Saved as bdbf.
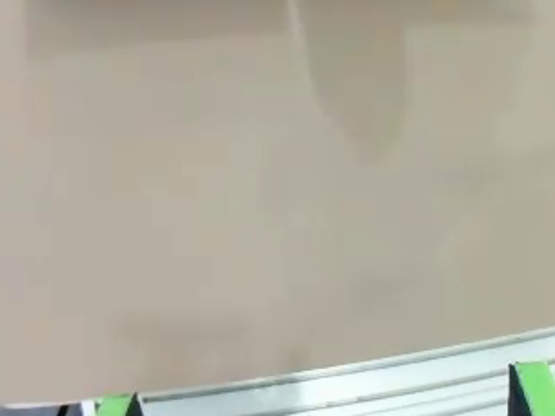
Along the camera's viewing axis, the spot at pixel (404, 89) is 538 millimeters out.
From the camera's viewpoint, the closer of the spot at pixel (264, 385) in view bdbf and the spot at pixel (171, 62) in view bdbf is the spot at pixel (171, 62) in view bdbf.
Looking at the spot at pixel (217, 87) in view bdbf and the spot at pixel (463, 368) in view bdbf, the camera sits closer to the spot at pixel (217, 87) in view bdbf.
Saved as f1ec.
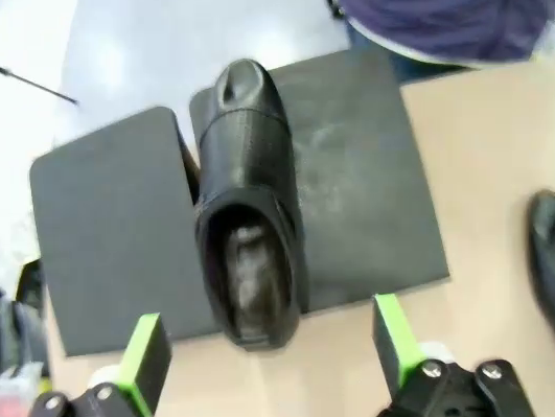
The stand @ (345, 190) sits 352 millimeters from the camera.
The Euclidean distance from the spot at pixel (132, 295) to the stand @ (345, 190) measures 241 millimeters.
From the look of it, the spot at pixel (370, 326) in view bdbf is 503 millimeters from the camera.
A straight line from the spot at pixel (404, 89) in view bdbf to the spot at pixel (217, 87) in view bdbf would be 155 millimeters long.
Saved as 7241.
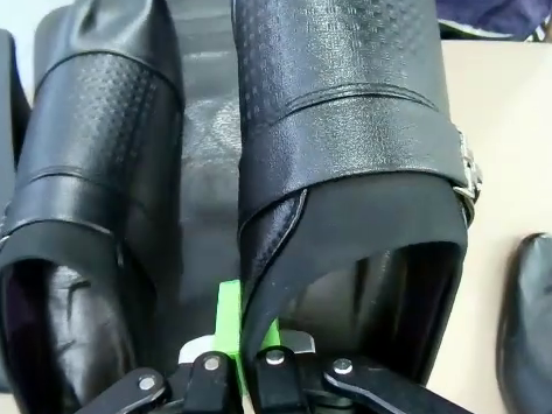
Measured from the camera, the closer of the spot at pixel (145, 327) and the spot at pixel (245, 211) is the spot at pixel (245, 211).
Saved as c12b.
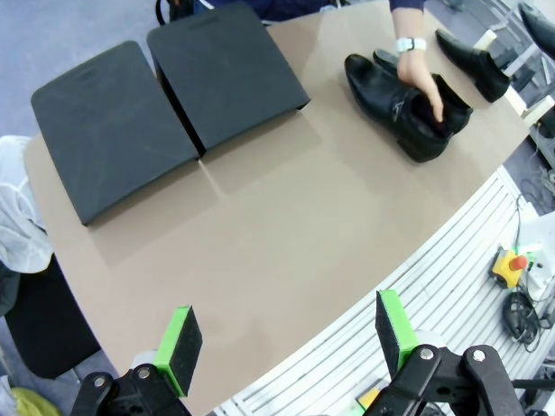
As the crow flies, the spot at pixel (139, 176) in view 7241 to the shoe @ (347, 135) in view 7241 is 111 millimeters.
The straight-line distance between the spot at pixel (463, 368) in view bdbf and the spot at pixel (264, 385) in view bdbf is 201 millimeters.
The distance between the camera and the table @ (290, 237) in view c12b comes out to 548 millimeters.
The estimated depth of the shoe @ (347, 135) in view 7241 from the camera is 96 millimeters.
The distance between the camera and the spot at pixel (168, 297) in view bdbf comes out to 494 millimeters.
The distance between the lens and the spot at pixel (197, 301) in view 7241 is 241 millimeters.
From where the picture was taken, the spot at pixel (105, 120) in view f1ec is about 1771 millimeters away.
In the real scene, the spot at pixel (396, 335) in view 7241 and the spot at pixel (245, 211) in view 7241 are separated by 68 millimeters, point to point.
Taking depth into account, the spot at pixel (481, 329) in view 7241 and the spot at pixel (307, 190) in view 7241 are 301 millimeters apart.
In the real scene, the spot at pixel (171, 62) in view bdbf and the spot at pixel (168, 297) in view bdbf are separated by 188 millimeters, point to point.
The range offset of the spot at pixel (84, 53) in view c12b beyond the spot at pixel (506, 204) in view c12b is 809 millimeters.
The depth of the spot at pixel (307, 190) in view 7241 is 96 millimeters.
